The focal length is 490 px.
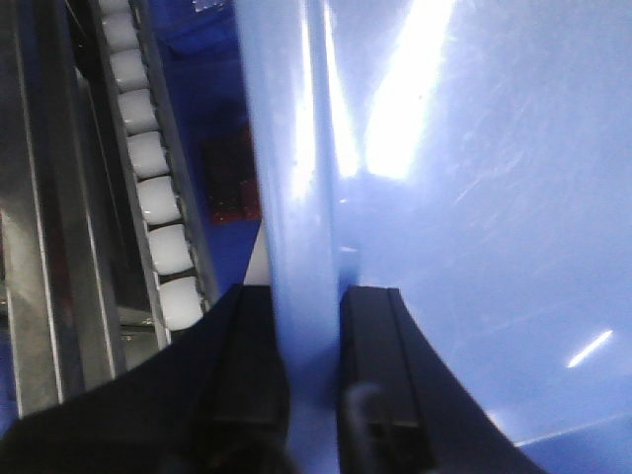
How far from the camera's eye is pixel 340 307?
0.10 meters

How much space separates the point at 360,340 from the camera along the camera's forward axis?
0.09 meters

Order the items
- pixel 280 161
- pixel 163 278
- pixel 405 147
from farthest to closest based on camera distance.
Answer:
pixel 163 278 > pixel 405 147 > pixel 280 161

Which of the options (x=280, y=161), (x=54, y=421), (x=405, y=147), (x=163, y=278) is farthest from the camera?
(x=163, y=278)

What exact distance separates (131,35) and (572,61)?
0.33m

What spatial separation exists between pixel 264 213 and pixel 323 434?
48 millimetres

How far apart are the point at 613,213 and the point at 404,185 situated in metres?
0.07

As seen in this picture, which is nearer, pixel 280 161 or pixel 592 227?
pixel 280 161

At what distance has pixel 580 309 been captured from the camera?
0.17 m

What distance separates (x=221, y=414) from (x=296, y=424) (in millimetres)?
29

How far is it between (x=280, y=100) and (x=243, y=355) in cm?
4.5

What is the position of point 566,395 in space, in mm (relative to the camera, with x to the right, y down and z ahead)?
(98, 67, 184)

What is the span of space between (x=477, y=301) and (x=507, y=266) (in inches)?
0.59

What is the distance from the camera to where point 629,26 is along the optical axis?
0.418 ft

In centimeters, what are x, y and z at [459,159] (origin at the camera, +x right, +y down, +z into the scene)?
(4.5, -1.6, 14.1)

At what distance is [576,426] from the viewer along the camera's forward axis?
19.2 centimetres

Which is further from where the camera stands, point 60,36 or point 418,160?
point 60,36

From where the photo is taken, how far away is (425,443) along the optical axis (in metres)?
0.07

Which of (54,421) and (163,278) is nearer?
(54,421)

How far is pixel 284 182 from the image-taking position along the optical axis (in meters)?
0.09

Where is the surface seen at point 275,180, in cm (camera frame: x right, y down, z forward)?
(-0.5, -0.6, 8.8)

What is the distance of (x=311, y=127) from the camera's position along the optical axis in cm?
8.7

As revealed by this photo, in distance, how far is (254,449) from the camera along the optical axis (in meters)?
0.07
